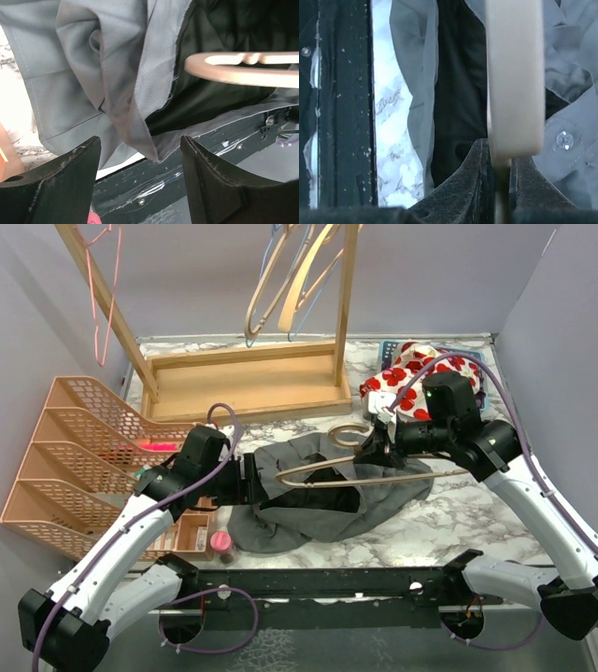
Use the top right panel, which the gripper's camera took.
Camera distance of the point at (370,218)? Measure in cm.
About 3.6 centimetres

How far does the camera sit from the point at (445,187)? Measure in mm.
About 94 millimetres

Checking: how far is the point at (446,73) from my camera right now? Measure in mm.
About 354 millimetres

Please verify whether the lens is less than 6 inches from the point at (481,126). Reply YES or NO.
NO

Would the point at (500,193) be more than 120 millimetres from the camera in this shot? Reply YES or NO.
NO

